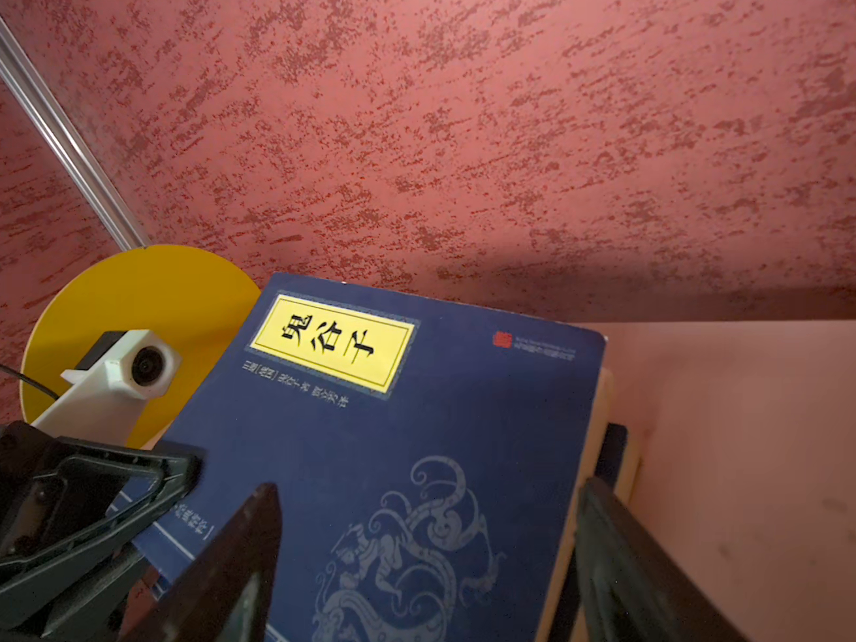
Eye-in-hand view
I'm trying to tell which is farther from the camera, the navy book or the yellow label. The yellow label.
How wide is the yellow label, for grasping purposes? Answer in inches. 1.1 inches.
